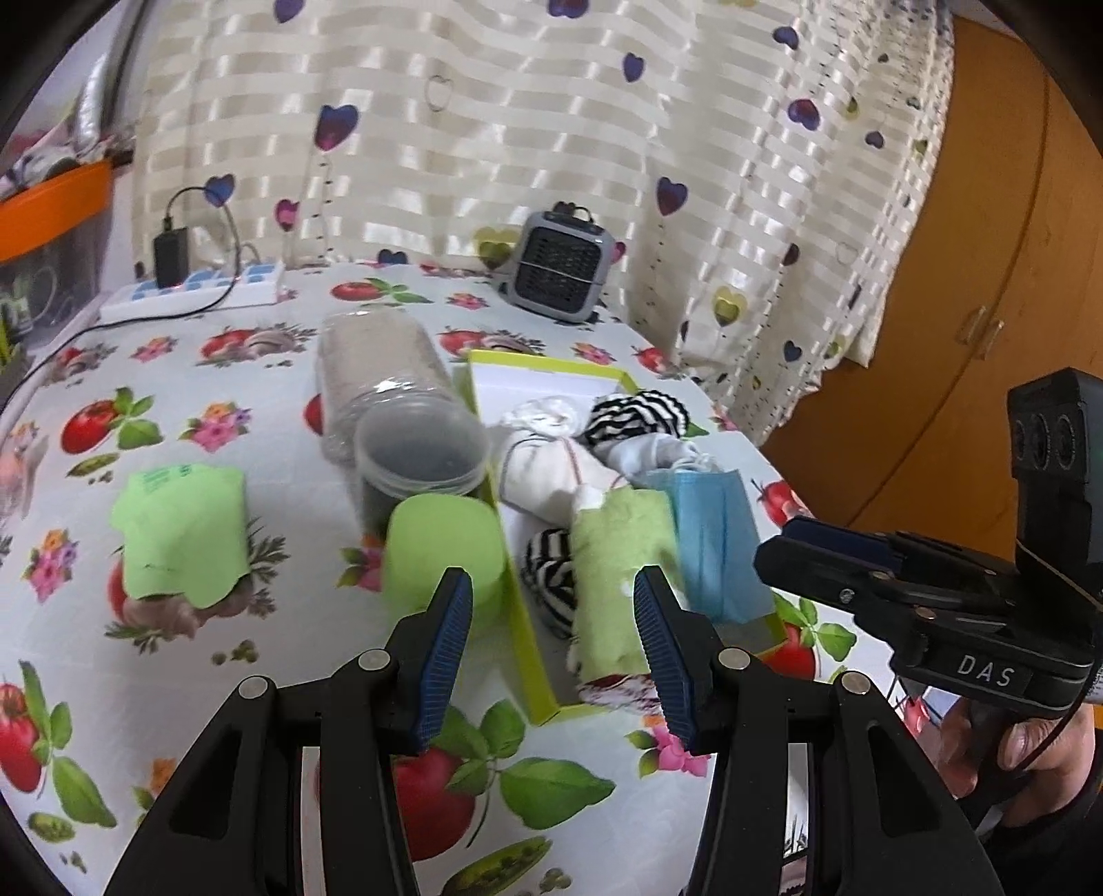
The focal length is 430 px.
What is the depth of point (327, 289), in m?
0.44
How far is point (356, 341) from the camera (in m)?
0.25
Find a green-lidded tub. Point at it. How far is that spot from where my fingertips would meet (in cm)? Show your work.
Where the fingertips would meet: at (549, 578), depth ~ 13.1 cm
Green-lidded tub: at (442, 552), depth ~ 15.9 cm
Ahead = object depth - fingertip depth = 15.9 - 13.1 = 2.8 cm
Right of the fingertips ~ -4.2 cm
Down from the fingertips ~ -0.2 cm
Straight-line distance = sqrt(ahead**2 + right**2 + down**2) = sqrt(2.8**2 + (-4.2)**2 + (-0.2)**2) = 5.1 cm
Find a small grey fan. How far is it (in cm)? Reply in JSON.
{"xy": [562, 266], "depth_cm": 48.3}
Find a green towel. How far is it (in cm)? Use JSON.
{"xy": [621, 552], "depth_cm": 18.3}
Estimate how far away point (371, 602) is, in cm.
19.3
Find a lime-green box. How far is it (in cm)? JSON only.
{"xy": [528, 642], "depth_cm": 17.3}
